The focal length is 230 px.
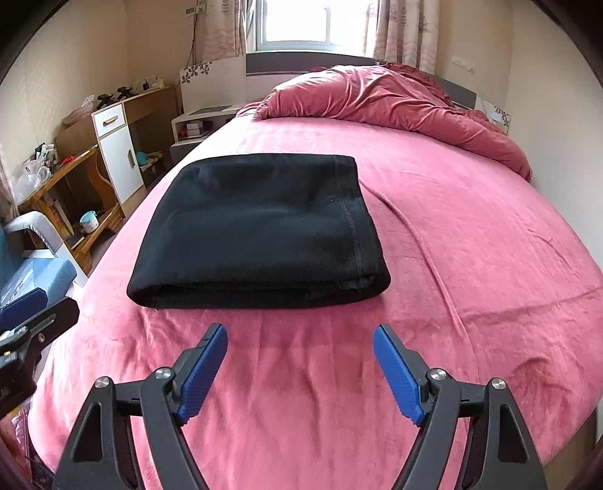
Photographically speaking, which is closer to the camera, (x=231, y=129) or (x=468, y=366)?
(x=468, y=366)

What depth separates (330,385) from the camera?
0.199 metres

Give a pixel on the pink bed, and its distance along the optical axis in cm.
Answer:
[470, 234], 34.8 cm

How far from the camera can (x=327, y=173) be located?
0.290m

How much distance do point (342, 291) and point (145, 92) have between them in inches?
79.41

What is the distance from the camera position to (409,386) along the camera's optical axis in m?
0.071

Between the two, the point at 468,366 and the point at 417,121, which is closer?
the point at 468,366

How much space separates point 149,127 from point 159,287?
2106mm

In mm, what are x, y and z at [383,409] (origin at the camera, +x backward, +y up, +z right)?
(-179, -139, 80)

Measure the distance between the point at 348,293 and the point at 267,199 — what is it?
14.7 cm

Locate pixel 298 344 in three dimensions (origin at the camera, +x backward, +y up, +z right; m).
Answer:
(-0.226, -0.082, -0.001)

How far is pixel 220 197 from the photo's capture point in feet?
0.907

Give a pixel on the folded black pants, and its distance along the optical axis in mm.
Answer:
[260, 230], 234 mm

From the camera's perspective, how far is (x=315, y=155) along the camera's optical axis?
30.5 cm

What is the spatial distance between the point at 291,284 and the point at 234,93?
177.6cm

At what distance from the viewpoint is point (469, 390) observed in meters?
0.061

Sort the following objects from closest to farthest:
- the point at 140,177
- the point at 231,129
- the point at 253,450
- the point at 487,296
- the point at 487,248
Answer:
the point at 253,450 → the point at 487,296 → the point at 487,248 → the point at 231,129 → the point at 140,177

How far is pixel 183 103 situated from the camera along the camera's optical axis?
137.4cm

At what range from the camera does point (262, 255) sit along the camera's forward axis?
212 millimetres
